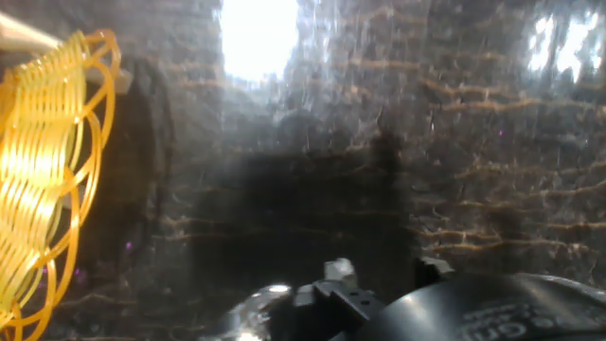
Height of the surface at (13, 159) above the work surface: 17.8 cm.
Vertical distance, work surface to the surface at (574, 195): 0.0 cm.
